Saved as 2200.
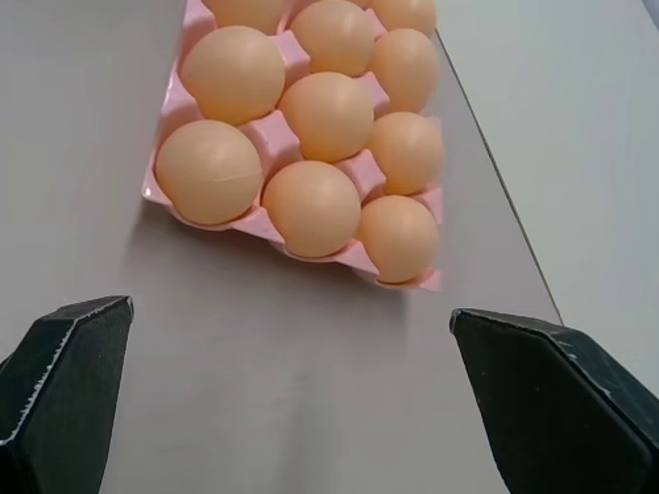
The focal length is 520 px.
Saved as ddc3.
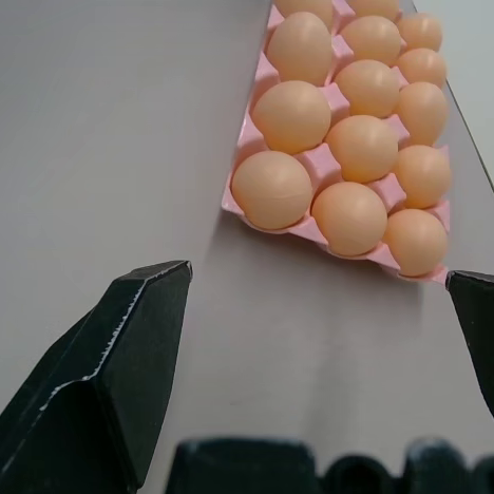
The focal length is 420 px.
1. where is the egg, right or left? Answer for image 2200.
left
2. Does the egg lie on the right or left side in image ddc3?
right
